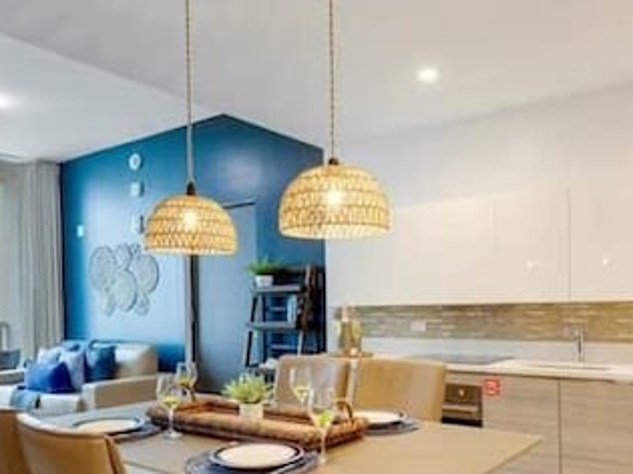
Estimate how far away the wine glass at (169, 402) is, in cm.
220.9
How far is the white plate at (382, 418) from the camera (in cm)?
215.6
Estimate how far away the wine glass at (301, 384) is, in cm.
284.3
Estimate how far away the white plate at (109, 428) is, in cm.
219.9
